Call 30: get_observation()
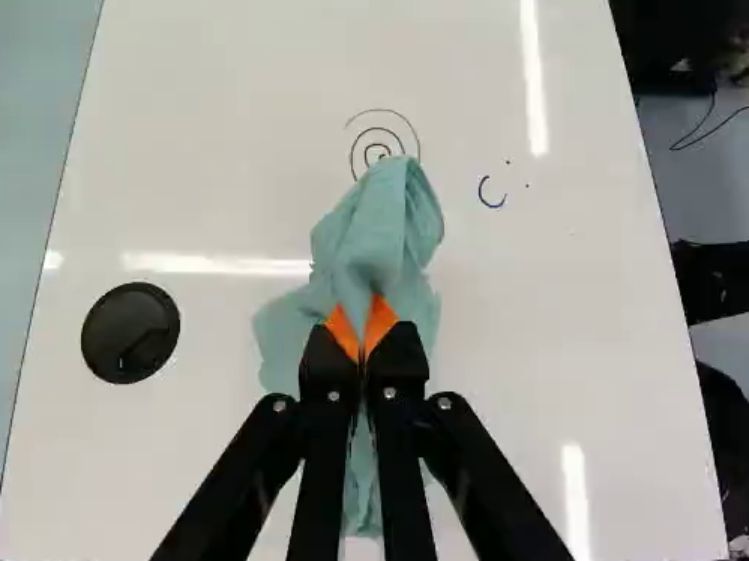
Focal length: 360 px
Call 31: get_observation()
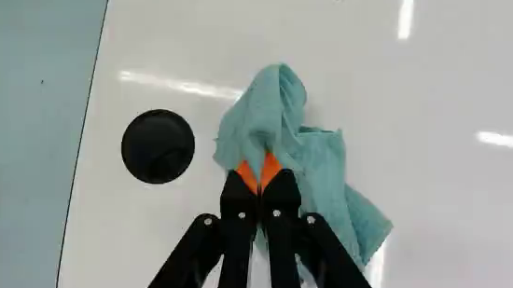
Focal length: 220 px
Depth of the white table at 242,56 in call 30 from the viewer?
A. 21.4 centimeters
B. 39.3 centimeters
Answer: B. 39.3 centimeters
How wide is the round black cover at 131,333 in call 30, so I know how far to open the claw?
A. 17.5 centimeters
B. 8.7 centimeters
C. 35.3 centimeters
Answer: B. 8.7 centimeters
